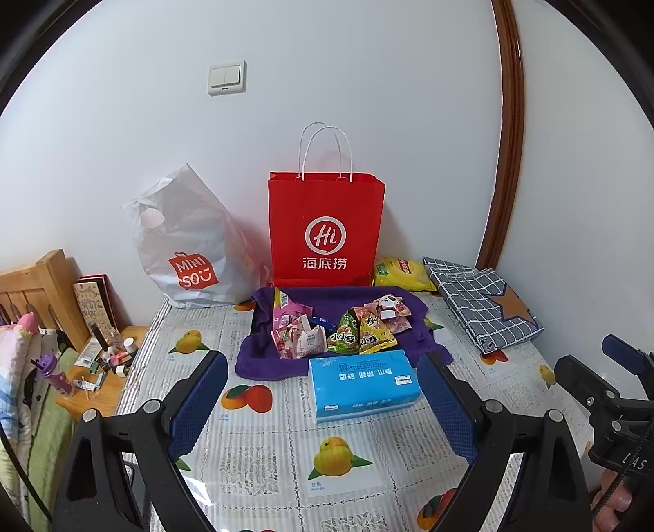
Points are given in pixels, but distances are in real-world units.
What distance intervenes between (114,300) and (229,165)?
0.608 meters

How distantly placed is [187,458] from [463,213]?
0.874 m

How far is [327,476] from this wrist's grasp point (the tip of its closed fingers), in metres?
0.244

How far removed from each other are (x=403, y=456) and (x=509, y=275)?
66.4 centimetres

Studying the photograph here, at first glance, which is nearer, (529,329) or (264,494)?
(264,494)

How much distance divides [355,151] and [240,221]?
0.329 metres

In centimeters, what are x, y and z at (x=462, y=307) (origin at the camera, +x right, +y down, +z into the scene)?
(31.9, 5.2, 50.7)

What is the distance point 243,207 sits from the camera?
0.571 meters

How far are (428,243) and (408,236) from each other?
75 millimetres

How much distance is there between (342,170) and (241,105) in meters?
0.291

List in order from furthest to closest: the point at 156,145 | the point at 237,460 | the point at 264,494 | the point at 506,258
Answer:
1. the point at 506,258
2. the point at 156,145
3. the point at 237,460
4. the point at 264,494

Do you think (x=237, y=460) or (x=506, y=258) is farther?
(x=506, y=258)

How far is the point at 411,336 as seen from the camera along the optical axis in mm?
468

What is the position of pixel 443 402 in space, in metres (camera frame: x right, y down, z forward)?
(0.047, 0.046, 0.082)

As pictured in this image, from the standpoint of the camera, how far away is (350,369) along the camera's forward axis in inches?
13.53

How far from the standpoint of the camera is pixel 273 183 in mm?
435

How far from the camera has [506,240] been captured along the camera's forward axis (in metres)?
0.650

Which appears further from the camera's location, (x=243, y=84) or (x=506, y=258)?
(x=506, y=258)

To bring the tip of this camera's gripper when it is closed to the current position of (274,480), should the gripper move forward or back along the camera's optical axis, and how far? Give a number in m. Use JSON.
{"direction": "forward", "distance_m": 0.112}

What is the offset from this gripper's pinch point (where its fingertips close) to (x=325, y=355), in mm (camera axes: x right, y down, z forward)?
(6, 91, 307)

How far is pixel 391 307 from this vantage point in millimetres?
442

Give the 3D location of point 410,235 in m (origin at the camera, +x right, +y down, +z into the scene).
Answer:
(0.250, -0.139, 0.678)

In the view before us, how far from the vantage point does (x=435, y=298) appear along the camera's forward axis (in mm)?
599

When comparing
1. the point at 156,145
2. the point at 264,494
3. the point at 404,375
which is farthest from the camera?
the point at 156,145

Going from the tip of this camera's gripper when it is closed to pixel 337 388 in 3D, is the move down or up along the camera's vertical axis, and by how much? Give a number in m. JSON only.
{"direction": "down", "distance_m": 0.106}

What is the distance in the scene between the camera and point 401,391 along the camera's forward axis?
31.6 cm

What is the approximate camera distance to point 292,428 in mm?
318
